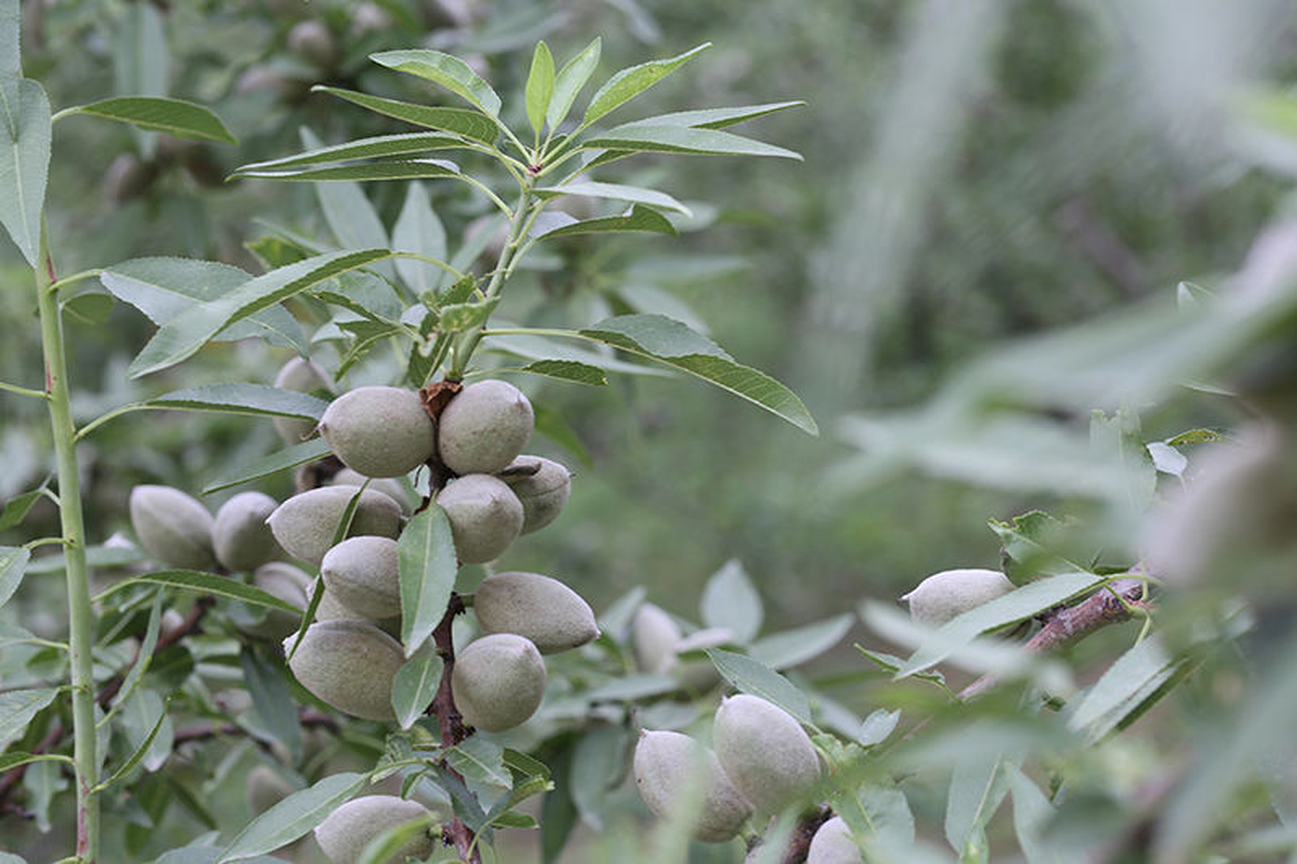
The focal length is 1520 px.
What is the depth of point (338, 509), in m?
0.404
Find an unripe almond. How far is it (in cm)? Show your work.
Location: (326, 516)
Opposite edges: (271, 530), (399, 508)
Span in the image = √((399 - 271)² + (530 - 508)²) = 130 px
Actual span ≈ 3.4 cm
Depth = focal length · actual span / span in the image = 1520 · 3.4 / 130 = 39.8 cm
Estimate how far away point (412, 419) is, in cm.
38.7
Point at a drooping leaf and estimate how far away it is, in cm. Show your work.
Location: (240, 308)
Opposite edges: (127, 370), (386, 250)
Span in the image = √((386 - 127)² + (370 - 250)²) = 285 px
Actual span ≈ 6.8 cm
Depth = focal length · actual span / span in the image = 1520 · 6.8 / 285 = 36.3 cm
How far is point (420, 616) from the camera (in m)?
0.355
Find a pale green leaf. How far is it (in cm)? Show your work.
Location: (161, 117)
Opposite edges: (59, 112), (237, 138)
Span in the image = √((237 - 59)² + (138 - 112)²) = 180 px
Actual span ≈ 5.3 cm
Depth = focal length · actual span / span in the image = 1520 · 5.3 / 180 = 44.8 cm
